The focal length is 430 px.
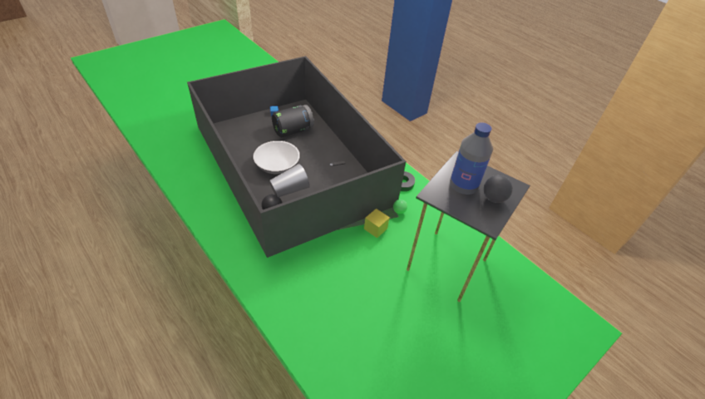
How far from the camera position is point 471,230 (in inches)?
47.20

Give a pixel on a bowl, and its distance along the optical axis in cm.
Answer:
(276,157), 134.8 cm

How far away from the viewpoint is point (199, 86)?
1341mm

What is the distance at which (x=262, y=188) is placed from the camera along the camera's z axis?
4.129 ft

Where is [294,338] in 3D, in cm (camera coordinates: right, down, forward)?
(-12.7, 30.6, 95.1)

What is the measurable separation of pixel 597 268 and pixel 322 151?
1370 mm

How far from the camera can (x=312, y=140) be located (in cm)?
142.5

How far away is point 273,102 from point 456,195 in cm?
85.8

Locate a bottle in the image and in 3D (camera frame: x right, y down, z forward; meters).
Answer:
[472,160], at (0.234, -0.075, 0.843)

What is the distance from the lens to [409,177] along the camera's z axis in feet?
4.281

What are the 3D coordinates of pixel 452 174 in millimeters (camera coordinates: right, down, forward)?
(210, -51, 908)

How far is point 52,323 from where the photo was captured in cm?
158.8

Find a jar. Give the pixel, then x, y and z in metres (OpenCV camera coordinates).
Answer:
(293,120), at (-0.189, -0.250, 1.380)

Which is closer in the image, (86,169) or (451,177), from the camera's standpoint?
(451,177)

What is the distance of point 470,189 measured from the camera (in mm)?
899

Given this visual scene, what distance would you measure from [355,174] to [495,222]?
1.809 feet

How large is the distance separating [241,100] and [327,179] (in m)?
0.427

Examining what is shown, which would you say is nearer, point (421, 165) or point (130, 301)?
point (130, 301)

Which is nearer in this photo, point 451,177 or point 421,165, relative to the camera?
point 451,177

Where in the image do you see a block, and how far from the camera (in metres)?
(376, 223), 1.133 metres

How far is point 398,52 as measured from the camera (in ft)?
7.899
